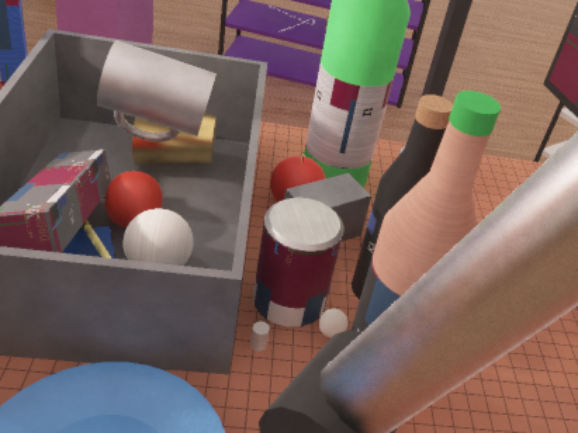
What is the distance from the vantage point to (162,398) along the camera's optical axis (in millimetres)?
551

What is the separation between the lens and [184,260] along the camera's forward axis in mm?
650

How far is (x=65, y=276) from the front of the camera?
517 mm

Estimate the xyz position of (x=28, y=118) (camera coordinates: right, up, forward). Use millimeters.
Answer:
(-286, 108, 743)

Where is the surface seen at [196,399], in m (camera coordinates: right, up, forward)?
(-0.076, -0.151, 0.548)

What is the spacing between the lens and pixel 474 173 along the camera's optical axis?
43.6 cm

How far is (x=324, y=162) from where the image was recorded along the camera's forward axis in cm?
79.7

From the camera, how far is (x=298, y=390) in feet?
1.41

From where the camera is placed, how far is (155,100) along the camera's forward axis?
26.47 inches

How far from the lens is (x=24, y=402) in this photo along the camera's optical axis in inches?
20.85

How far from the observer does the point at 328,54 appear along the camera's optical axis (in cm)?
72.6

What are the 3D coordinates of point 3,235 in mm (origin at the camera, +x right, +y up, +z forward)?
(-227, -15, 543)
